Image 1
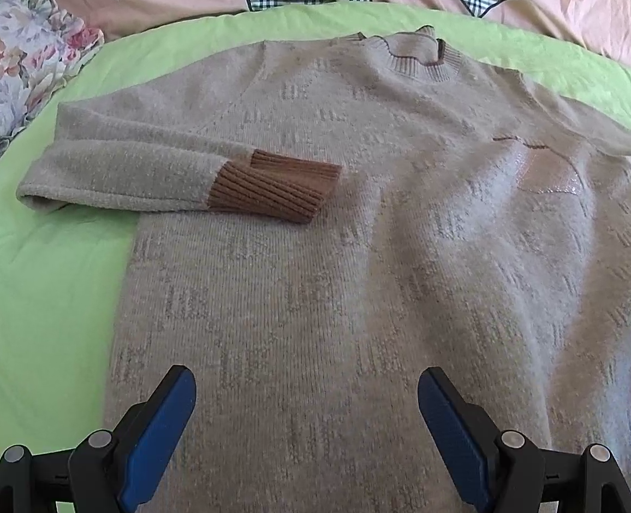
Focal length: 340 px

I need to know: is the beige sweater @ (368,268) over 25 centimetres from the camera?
no

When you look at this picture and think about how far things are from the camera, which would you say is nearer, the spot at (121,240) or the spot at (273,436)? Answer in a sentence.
Measured from the camera, the closer of the spot at (121,240) and the spot at (273,436) is the spot at (273,436).

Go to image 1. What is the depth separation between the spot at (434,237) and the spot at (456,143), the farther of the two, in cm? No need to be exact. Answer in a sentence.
The distance from the camera to the spot at (456,143) exceeds that to the spot at (434,237) by 7 centimetres.

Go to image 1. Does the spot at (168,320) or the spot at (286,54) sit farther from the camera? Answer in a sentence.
Given the spot at (168,320) and the spot at (286,54), the farther one from the lens is the spot at (286,54).

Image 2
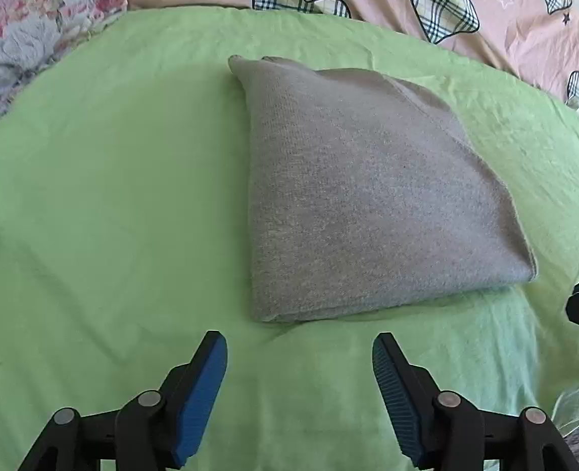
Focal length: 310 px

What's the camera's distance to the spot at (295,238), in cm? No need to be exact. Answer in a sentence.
The estimated depth of the spot at (295,238) from the camera is 17 centimetres.

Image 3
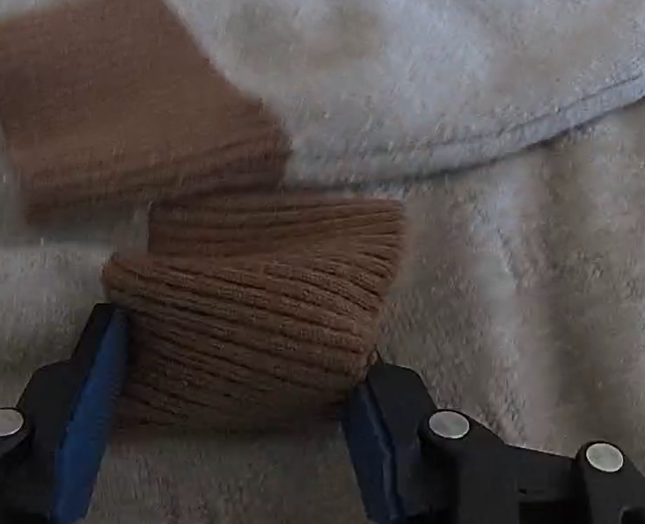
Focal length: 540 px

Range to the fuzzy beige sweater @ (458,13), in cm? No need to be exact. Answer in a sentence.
From the viewpoint of this photo, the fuzzy beige sweater @ (458,13) is 17 centimetres away.

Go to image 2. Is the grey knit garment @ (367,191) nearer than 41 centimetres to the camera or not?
yes

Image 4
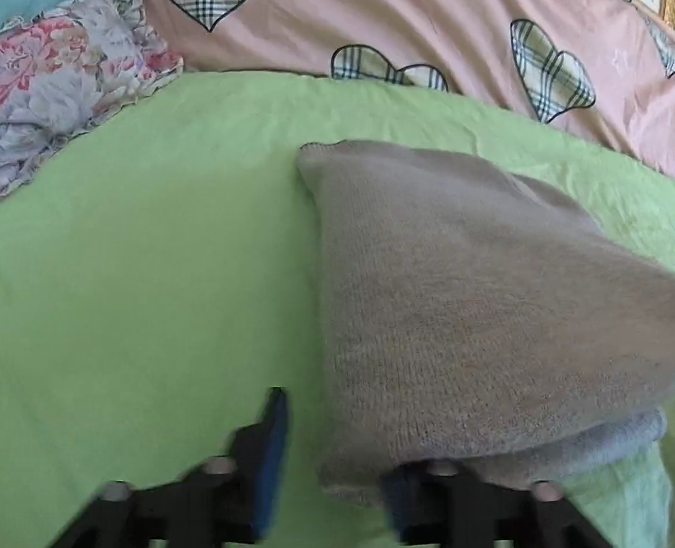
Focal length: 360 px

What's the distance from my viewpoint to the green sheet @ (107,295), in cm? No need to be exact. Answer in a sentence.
By my estimate, the green sheet @ (107,295) is 19 centimetres from the camera.

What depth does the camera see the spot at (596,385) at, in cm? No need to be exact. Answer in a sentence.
From the viewpoint of this photo, the spot at (596,385) is 9 centimetres away.

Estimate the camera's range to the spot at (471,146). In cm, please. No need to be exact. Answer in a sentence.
The spot at (471,146) appears at a camera distance of 43 centimetres.

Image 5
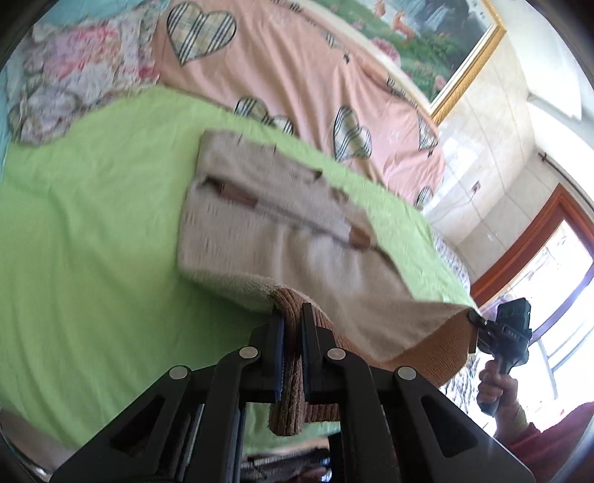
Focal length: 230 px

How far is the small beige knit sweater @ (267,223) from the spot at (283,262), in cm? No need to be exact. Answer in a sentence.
The real-world distance between the small beige knit sweater @ (267,223) and the spot at (283,262) is approximately 8 centimetres.

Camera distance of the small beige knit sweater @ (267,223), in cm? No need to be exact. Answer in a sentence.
From the lens, the small beige knit sweater @ (267,223) is about 36 centimetres away.

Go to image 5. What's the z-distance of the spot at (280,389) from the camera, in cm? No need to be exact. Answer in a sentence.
The spot at (280,389) appears at a camera distance of 7 centimetres.

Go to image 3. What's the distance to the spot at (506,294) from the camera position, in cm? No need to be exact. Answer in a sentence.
The spot at (506,294) appears at a camera distance of 13 centimetres.

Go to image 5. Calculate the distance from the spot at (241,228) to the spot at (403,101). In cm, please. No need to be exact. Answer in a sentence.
The distance separating the spot at (241,228) and the spot at (403,101) is roughly 88 centimetres.

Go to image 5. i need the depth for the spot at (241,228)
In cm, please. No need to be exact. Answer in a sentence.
The distance from the camera to the spot at (241,228) comes out to 32 centimetres.

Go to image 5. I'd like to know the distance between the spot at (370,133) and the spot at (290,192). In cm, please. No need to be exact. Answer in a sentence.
The real-world distance between the spot at (370,133) and the spot at (290,192) is approximately 48 centimetres.

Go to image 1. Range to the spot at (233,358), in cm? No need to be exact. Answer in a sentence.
In camera coordinates, the spot at (233,358) has a depth of 15 centimetres.

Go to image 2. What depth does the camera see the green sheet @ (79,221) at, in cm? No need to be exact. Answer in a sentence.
Looking through the camera, the green sheet @ (79,221) is about 19 centimetres away.

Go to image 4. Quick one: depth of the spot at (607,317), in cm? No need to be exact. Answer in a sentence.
In camera coordinates, the spot at (607,317) has a depth of 11 centimetres.

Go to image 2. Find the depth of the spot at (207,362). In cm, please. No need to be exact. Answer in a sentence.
The estimated depth of the spot at (207,362) from the camera is 9 centimetres.

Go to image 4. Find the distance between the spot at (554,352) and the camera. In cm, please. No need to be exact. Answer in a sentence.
Looking through the camera, the spot at (554,352) is about 10 centimetres away.

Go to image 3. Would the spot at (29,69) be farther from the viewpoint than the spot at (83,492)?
yes

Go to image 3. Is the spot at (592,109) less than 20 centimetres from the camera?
yes

